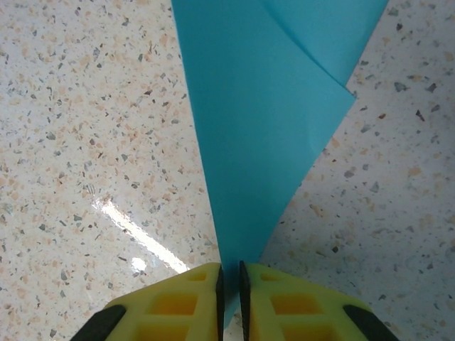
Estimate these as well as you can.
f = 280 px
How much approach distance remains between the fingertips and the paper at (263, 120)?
1.4 inches.

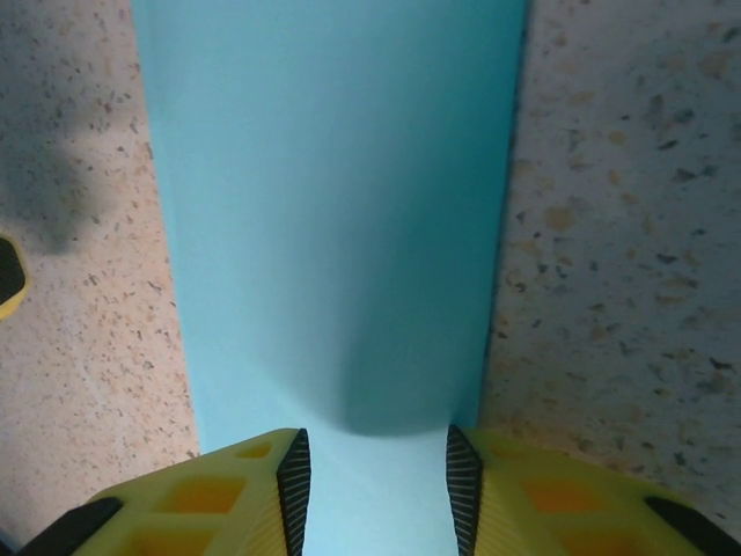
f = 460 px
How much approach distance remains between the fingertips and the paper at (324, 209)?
1.1 inches.

